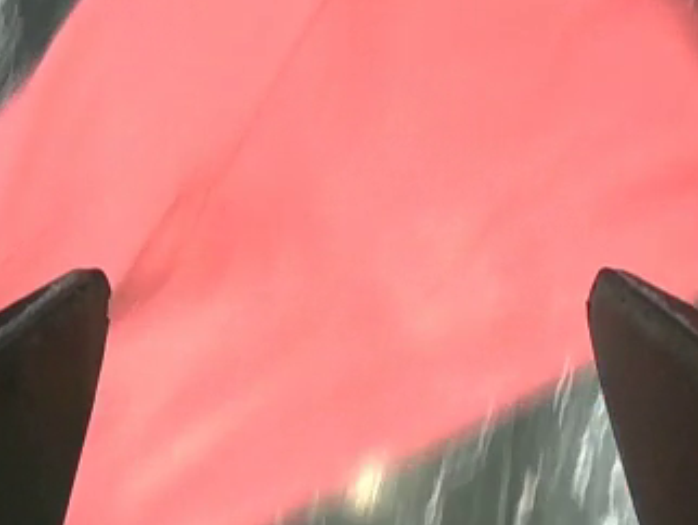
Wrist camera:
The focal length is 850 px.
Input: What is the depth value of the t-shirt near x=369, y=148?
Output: Its depth is about 342mm.
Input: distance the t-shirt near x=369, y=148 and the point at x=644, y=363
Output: roughly 229mm
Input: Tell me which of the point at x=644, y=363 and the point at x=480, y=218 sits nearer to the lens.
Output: Looks like the point at x=644, y=363.
